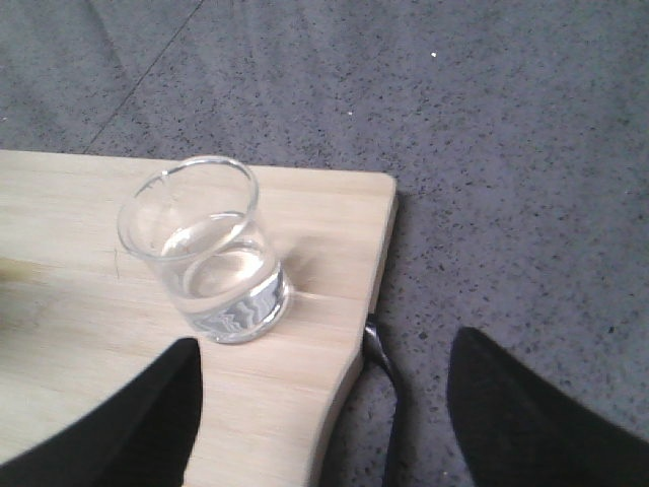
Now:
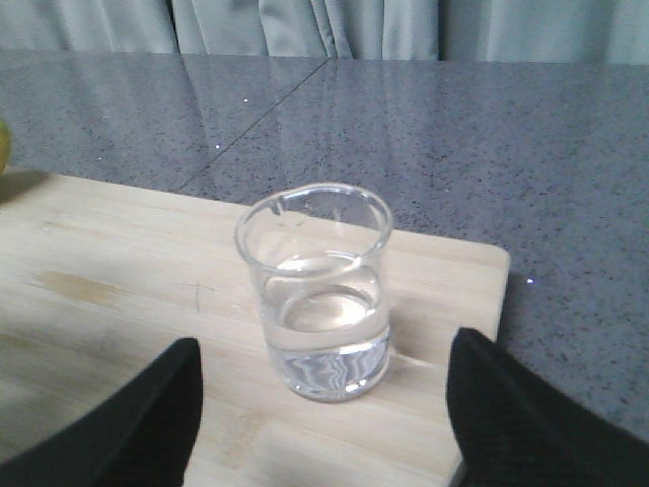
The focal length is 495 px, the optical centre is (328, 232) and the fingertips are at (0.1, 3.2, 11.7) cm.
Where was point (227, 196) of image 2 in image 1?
[138, 146]
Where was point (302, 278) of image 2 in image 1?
[193, 253]
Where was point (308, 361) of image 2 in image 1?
[215, 316]
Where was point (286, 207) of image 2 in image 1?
[164, 182]
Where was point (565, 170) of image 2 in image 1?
[460, 77]
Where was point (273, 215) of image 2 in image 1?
[152, 193]
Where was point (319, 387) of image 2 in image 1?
[231, 332]
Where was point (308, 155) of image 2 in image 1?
[216, 88]
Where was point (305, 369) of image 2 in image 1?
[216, 322]
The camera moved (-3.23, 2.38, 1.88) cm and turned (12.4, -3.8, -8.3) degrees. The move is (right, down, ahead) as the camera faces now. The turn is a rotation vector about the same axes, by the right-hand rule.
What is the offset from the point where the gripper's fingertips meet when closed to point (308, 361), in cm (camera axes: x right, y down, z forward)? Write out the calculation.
Match in image 1: (215, 316)
Lens distortion: small
With the camera's turn undone = (215, 316) rotated by (-12.4, 3.8, 8.3) degrees = (224, 414)
Shift in x = 224 - 308 = -84 px
Pixels from centre = 224 - 328 = -104 px
Depth = (focal length × move right - pixels from centre × move ahead) / shift = (495 × (-3.23) - (-104) × 1.88) / (-84) = (-1598.85 - (-195.52)) / (-84) = -1403.33 / (-84) = 16.7 cm
Right of the camera = (x - centre x) × depth / focal length = (308 - 328) × 16.7 / 495 = -0.7 cm
Down from the camera = (y - centre y) × depth / focal length = (361 - 232) × 16.7 / 495 = 4.4 cm
From the fingertips = (right, down, depth) - fingertips = (-0.7, 4.4, 16.7) - (0.1, 3.2, 11.7) = (-0.8, 1.2, 5.0) cm
Between the fingers? no
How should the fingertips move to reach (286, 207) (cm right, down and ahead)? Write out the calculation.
Match in image 1: (164, 182)
Lens distortion: small
With the camera's turn undone = (164, 182) rotated by (-12.4, 3.8, 8.3) degrees = (201, 269)
Shift in x = 201 - 286 = -85 px
Pixels from centre = 201 - 328 = -127 px
Depth = (focal length × move right - pixels from centre × move ahead) / shift = (495 × (-3.23) - (-127) × 1.88) / (-85) = (-1598.85 - (-238.76)) / (-85) = -1360.09 / (-85) = 16.0 cm
Right of the camera = (x - centre x) × depth / focal length = (286 - 328) × 16.0 / 495 = -1.4 cm
Down from the camera = (y - centre y) × depth / focal length = (207 - 232) × 16.0 / 495 = -0.8 cm
From the fingertips = (right, down, depth) - fingertips = (-1.4, -0.8, 16.0) - (0.1, 3.2, 11.7) = (-1.5, -4.0, 4.3) cm
Between the fingers? no
